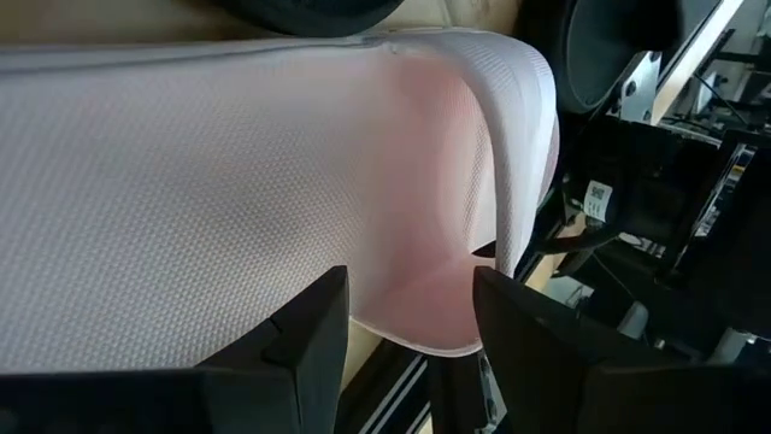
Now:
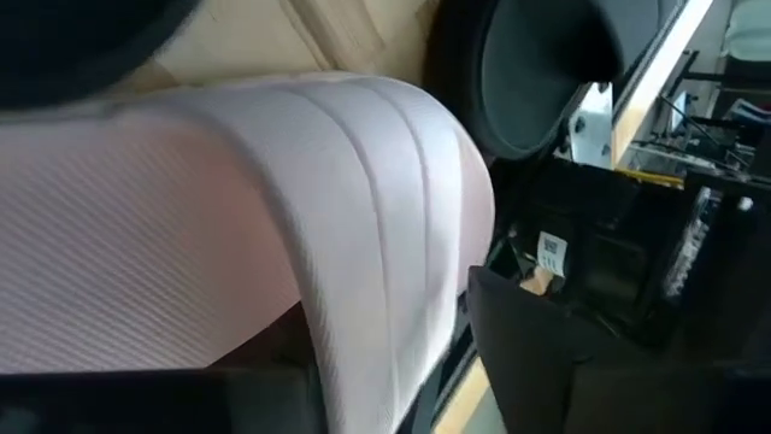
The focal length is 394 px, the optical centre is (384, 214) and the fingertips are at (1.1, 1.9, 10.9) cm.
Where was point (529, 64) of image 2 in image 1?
[600, 29]
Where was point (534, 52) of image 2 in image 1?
[605, 18]
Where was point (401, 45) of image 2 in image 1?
[500, 7]
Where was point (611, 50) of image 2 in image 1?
[675, 19]
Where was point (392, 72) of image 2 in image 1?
[496, 30]
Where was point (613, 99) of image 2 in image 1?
[660, 68]
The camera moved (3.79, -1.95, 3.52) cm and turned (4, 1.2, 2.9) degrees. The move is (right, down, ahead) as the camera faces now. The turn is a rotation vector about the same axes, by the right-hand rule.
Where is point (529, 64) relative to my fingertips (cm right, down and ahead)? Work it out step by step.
Same point in image 1: (600, 29)
Lens distortion: small
With the camera's turn undone = (600, 29) rotated by (-4, -1.2, -2.9) degrees = (575, 53)
Parallax in x = 575 − 529 = 46 px
Pixels from centre = 575 − 384 = 191 px
Depth = (focal length × move right − pixels from centre × move ahead) / parallax = (394 × 3.79 − 191 × 3.52) / 46 = (1493.26 − 672.32) / 46 = 820.94 / 46 = 17.8 cm
Right of the camera = (x − centre x) × depth / focal length = (529 − 384) × 17.8 / 394 = 6.6 cm
Down from the camera = (y − centre y) × depth / focal length = (64 − 214) × 17.8 / 394 = -6.8 cm
Offset = (right, down, depth) − fingertips = (6.6, -6.8, 17.8) − (1.1, 1.9, 10.9) = (5.5, -8.7, 6.9) cm
Is that point where the fingertips would close? no
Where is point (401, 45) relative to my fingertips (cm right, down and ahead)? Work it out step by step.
Same point in image 1: (500, 7)
Lens distortion: small
With the camera's turn undone = (500, 7) rotated by (-4, -1.2, -2.9) degrees = (478, 37)
Parallax in x = 478 − 401 = 77 px
Pixels from centre = 478 − 384 = 94 px
Depth = (focal length × move right − pixels from centre × move ahead) / parallax = (394 × 3.79 − 94 × 3.52) / 77 = (1493.26 − 330.88) / 77 = 1162.38 / 77 = 15.1 cm
Right of the camera = (x − centre x) × depth / focal length = (401 − 384) × 15.1 / 394 = 0.7 cm
Down from the camera = (y − centre y) × depth / focal length = (45 − 214) × 15.1 / 394 = -6.5 cm
Offset = (right, down, depth) − fingertips = (0.7, -6.5, 15.1) − (1.1, 1.9, 10.9) = (-0.4, -8.4, 4.2) cm
Is that point where the fingertips would close? no
